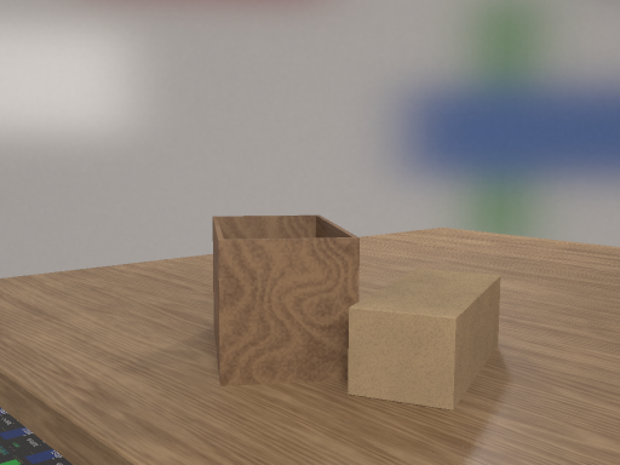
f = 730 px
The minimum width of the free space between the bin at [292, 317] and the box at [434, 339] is 0.5 centimeters.
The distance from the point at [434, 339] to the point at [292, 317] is 9.5 centimeters.
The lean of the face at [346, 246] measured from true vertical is 0 degrees.
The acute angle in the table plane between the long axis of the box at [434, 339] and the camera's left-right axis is 66 degrees.
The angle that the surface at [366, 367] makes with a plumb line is 0 degrees.
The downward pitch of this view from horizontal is 7 degrees.
